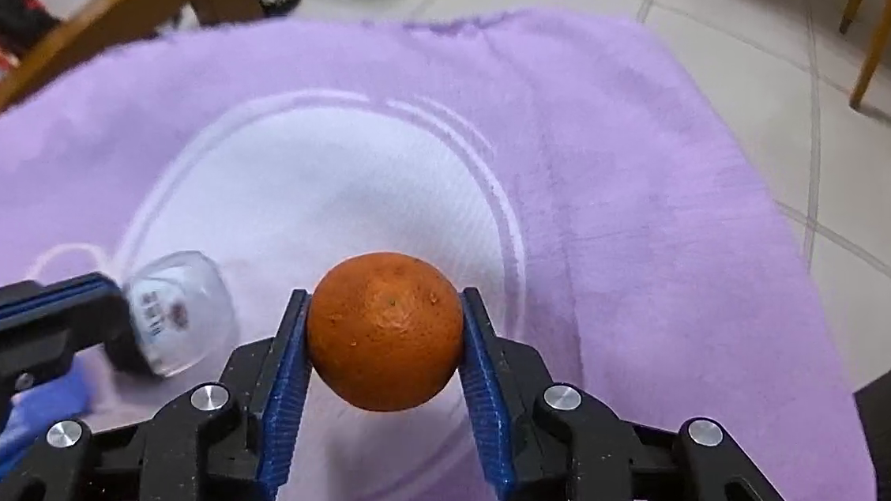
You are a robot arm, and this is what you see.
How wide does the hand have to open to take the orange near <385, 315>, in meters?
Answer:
Around 0.033 meters.
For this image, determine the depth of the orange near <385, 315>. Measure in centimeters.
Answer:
Around 9.5 centimeters.
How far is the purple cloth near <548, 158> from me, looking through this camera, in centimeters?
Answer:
Around 15.3 centimeters.
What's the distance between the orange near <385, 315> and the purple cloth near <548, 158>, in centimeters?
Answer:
Around 8.6 centimeters.
